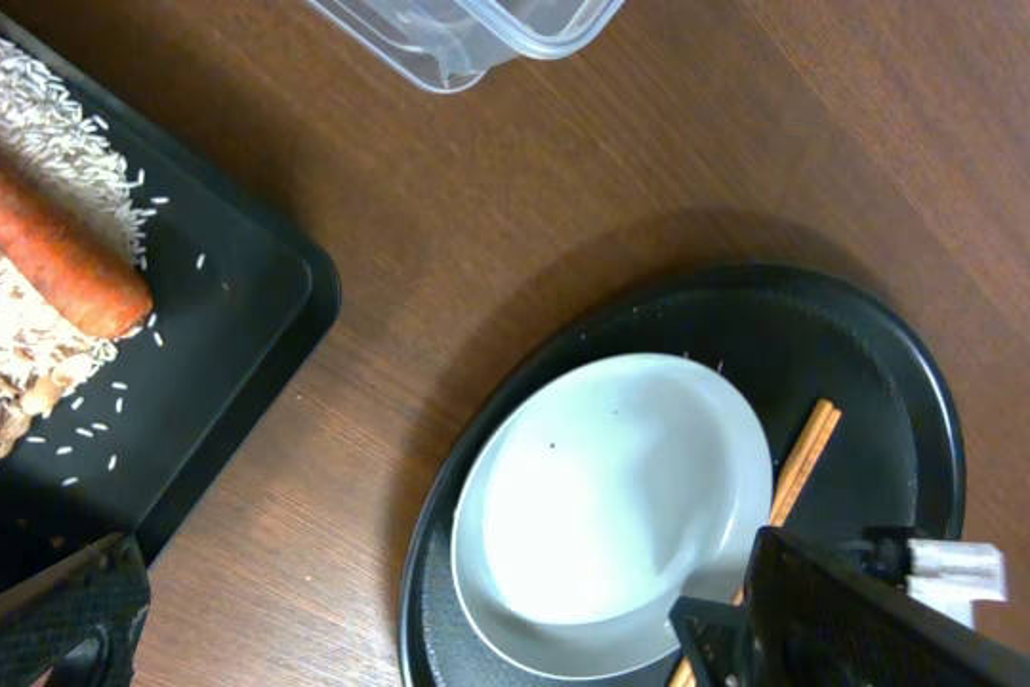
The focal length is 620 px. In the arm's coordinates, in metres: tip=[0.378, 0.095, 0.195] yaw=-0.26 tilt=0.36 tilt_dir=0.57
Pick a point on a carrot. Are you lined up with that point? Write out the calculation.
Carrot: pixel (75, 270)
Where the gripper would land: (341, 335)
Error right in the image ~ -0.099 m
Error up in the image ~ 0.034 m
Image right, in the arm's axes = (cos(yaw), sin(yaw)) = (cos(-0.26), sin(-0.26)) = (0.966, -0.257)
Image up, in the arm's axes = (-sin(yaw), cos(yaw)) = (0.257, 0.966)
Move = error right * image right + error up * image up = -0.099 * (0.966, -0.257) + 0.034 * (0.257, 0.966) = (-0.087, 0.058) m
New position = tip + move = (0.378, 0.095) + (-0.087, 0.058) = (0.291, 0.153) m
Length of the move = sqrt((-0.087)**2 + 0.058**2) = 0.105 m
Lined up (within 0.02 m)? 0.105 >= 0.02, so no
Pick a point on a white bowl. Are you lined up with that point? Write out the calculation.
White bowl: pixel (613, 512)
Where the gripper would land: (341, 335)
Error right in the image ~ 0.147 m
Error up in the image ~ -0.105 m
Image right, in the arm's axes = (cos(yaw), sin(yaw)) = (cos(-0.26), sin(-0.26)) = (0.966, -0.257)
Image up, in the arm's axes = (-sin(yaw), cos(yaw)) = (0.257, 0.966)
Move = error right * image right + error up * image up = 0.147 * (0.966, -0.257) + (-0.105) * (0.257, 0.966) = (0.115, -0.139) m
New position = tip + move = (0.378, 0.095) + (0.115, -0.139) = (0.493, -0.044) m
Length of the move = sqrt(0.115**2 + (-0.139)**2) = 0.180 m
Lined up (within 0.02 m)? 0.180 >= 0.02, so no
